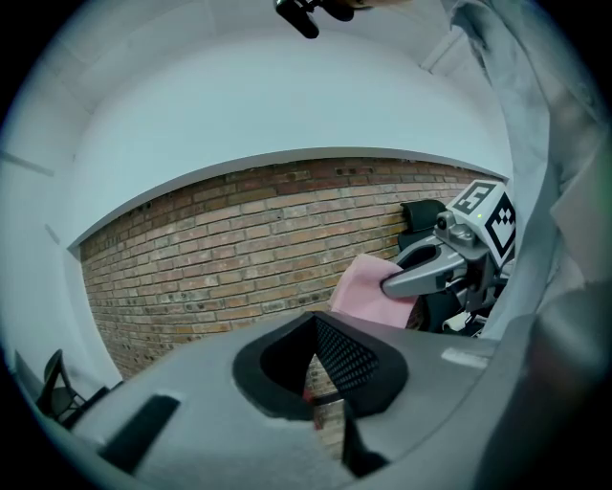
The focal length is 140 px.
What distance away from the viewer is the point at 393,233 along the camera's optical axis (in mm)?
724

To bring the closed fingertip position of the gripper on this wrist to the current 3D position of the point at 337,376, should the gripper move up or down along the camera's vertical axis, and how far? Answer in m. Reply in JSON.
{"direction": "down", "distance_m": 0.028}

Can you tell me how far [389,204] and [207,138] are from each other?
0.96 meters

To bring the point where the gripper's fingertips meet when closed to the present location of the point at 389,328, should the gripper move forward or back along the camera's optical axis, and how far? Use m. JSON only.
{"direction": "back", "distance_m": 0.043}

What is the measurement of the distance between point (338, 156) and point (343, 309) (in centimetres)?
69.2

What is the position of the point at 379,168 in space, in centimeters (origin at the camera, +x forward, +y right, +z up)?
(72.0, 40.0, 42.5)

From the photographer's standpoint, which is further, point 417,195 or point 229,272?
point 417,195

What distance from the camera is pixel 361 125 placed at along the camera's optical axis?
55.3 cm

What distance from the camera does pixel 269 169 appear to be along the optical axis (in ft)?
2.10

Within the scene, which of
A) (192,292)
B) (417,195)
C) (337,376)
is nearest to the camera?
(337,376)

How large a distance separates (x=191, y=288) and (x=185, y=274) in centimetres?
7.9

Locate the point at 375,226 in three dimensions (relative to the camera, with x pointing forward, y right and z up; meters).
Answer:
(0.709, 0.347, 0.090)

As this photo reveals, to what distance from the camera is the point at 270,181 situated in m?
0.64

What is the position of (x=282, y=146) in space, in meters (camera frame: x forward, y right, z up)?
(0.506, -0.104, 0.385)

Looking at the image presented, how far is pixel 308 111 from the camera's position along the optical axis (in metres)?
0.52

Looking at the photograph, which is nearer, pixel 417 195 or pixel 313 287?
pixel 313 287

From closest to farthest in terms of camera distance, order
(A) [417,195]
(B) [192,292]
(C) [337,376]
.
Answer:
(C) [337,376], (B) [192,292], (A) [417,195]

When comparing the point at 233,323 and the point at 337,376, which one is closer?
the point at 337,376

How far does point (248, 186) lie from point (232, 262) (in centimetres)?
36.7

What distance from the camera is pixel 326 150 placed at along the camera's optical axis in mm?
559

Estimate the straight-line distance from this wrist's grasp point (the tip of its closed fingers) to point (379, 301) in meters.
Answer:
0.10

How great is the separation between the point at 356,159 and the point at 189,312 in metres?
1.20

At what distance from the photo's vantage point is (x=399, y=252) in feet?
2.38

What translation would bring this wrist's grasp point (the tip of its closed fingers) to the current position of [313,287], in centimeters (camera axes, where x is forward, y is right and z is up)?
(55.2, 1.3, -15.4)

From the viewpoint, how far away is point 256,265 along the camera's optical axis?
0.63 metres

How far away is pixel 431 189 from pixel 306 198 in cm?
87.5

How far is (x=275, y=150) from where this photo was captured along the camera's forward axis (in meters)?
0.50
